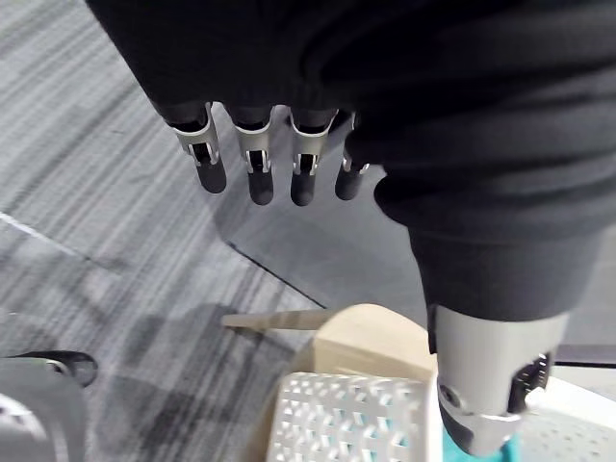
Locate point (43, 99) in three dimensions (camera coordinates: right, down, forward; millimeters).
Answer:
(-491, -256, 522)

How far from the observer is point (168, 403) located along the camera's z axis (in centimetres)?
51.1

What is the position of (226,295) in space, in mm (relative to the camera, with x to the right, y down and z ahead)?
(-183, 112, 601)

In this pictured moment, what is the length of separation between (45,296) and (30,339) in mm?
65

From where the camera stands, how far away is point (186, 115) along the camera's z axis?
104 millimetres

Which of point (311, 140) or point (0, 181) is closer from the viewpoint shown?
point (311, 140)

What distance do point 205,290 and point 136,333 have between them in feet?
0.439

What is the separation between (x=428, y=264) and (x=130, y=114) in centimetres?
70.9

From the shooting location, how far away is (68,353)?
1.378 feet

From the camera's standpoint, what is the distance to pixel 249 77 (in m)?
0.066

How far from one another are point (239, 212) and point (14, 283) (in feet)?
1.247

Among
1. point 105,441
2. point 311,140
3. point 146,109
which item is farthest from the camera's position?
point 146,109

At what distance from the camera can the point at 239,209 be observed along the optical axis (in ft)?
2.139

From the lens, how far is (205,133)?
0.437ft

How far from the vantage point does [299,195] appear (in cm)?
16.8

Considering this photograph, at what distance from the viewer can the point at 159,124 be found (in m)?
0.612

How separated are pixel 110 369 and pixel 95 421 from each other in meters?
0.077

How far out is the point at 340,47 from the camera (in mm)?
48

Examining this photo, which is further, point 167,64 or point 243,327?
point 243,327

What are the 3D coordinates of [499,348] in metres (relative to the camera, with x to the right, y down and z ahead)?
(0.033, 0.019, 0.052)

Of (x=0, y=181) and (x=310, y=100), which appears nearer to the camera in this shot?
(x=310, y=100)

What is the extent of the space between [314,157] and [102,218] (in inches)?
21.31

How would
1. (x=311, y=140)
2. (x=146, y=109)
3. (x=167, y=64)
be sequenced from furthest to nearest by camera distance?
(x=146, y=109) > (x=311, y=140) > (x=167, y=64)
